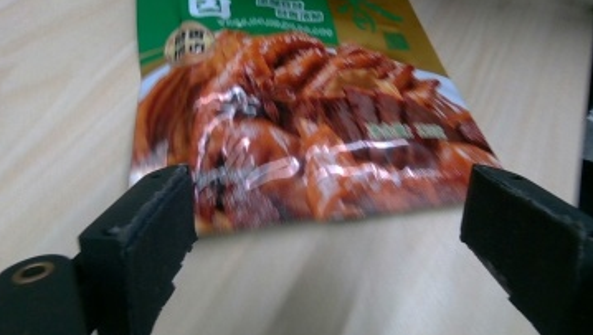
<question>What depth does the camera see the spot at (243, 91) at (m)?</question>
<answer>0.158 m.</answer>
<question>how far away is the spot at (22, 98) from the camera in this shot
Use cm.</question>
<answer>15.2 cm.</answer>
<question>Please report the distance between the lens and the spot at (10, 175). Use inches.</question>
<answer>5.3 in.</answer>
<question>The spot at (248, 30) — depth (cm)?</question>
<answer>17.7 cm.</answer>
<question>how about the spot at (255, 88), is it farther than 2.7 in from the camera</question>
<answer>Yes.</answer>
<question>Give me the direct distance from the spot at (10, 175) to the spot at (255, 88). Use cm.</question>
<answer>10.1 cm.</answer>
